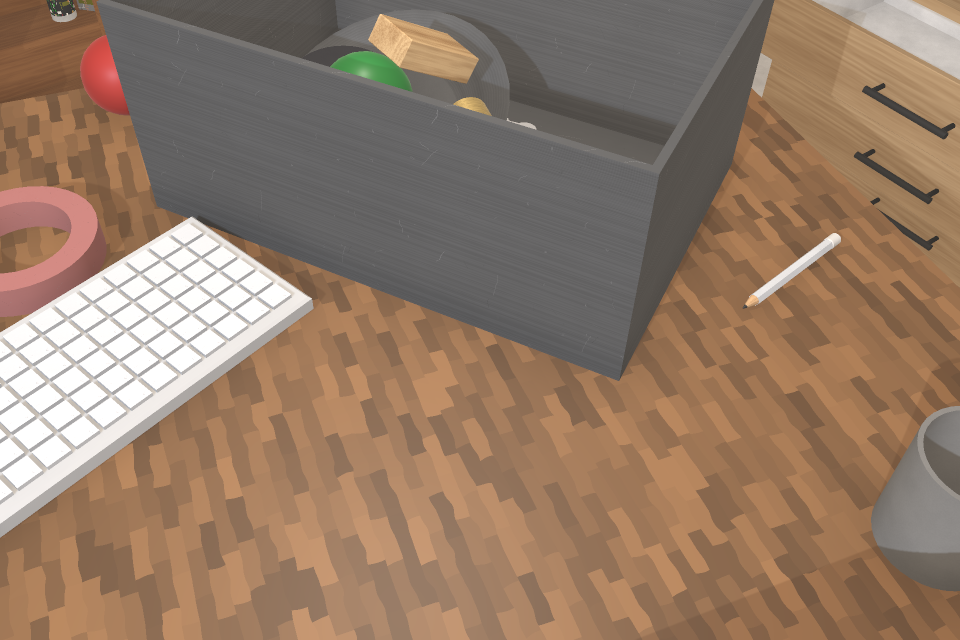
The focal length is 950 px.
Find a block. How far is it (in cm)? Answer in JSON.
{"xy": [422, 49], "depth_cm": 65.5}
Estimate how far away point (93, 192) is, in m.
0.745
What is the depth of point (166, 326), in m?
0.629
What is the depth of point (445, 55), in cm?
67.2
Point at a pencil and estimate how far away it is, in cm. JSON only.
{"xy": [793, 270], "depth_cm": 68.5}
